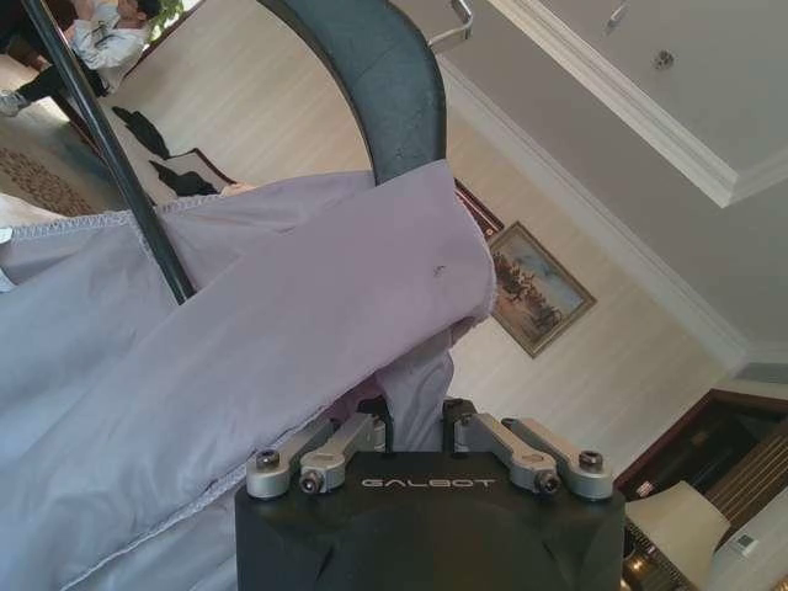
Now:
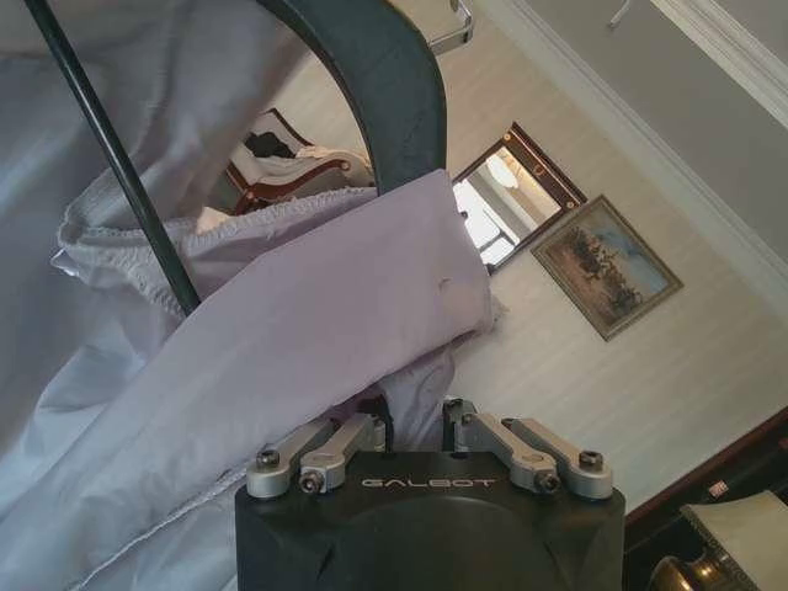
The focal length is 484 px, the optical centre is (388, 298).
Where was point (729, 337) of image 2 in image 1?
[640, 346]
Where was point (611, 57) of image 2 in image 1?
[514, 96]
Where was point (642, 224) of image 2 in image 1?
[555, 247]
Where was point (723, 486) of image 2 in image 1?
[648, 487]
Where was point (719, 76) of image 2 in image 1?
[605, 113]
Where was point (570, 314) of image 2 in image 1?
[498, 335]
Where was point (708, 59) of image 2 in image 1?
[594, 98]
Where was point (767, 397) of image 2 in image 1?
[677, 398]
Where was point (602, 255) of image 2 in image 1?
[522, 277]
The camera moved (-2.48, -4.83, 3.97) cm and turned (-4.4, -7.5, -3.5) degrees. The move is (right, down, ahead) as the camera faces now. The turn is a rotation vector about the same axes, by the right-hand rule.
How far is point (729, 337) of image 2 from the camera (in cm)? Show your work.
In image 1: (640, 346)
Lens distortion: small
Without the rotation = (640, 346) rotated by (4.4, 7.5, 3.5) degrees = (722, 329)
Parallax in y = 329 − 337 = -8 px, too small to triangulate
Depth ≈ 312.9 cm
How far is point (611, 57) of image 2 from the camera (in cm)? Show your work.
In image 1: (514, 96)
Lens distortion: small
Without the rotation = (514, 96) rotated by (4.4, 7.5, 3.5) degrees = (605, 51)
Parallax in x = 605 − 611 = -6 px, too small to triangulate
Depth ≈ 301.3 cm
